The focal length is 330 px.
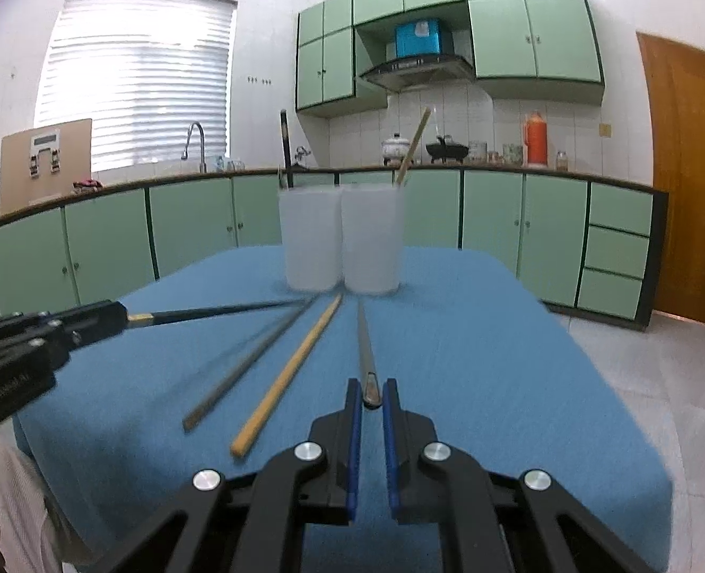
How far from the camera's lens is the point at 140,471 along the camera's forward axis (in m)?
0.12

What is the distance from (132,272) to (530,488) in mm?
1647

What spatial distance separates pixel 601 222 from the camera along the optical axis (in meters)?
1.28

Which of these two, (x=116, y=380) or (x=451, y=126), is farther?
(x=451, y=126)

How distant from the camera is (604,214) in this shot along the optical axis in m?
1.26

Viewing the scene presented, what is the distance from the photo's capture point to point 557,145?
67.90 inches

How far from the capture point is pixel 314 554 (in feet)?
0.30

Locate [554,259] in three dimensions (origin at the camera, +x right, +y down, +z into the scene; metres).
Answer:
(1.074, -0.165, 1.503)

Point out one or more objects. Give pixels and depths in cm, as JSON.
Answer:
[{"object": "wooden chopstick", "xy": [290, 372], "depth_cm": 21.1}, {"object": "blue cloth", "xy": [476, 366], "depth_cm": 21.8}, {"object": "grey metal chopstick", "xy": [243, 364], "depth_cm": 22.4}]

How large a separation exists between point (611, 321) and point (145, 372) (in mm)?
1938

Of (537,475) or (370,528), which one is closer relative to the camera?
(537,475)

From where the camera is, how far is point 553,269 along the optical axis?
1.52m

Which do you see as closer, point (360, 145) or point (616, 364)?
point (616, 364)

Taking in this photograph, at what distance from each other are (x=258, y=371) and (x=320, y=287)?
0.19 meters

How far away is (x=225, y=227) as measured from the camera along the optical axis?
1.64 meters

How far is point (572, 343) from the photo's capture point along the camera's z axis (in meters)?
0.24

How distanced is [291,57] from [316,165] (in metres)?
1.07

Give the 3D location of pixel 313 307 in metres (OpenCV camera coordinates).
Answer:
(-0.041, 0.022, 0.340)
